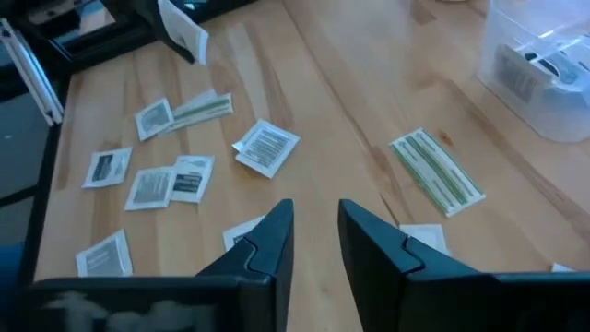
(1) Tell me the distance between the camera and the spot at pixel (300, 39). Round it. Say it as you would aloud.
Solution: Forty-two centimetres
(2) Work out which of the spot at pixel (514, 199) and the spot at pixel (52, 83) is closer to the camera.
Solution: The spot at pixel (514, 199)
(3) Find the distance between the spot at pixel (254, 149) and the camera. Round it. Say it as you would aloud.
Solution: Thirty-three centimetres
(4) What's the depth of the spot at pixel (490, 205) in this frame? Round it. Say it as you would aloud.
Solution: Twenty-five centimetres
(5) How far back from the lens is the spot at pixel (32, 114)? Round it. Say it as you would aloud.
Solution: Forty-seven centimetres
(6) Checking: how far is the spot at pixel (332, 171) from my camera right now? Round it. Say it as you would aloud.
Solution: Thirty centimetres
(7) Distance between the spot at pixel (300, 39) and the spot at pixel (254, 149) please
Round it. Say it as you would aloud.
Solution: Nineteen centimetres
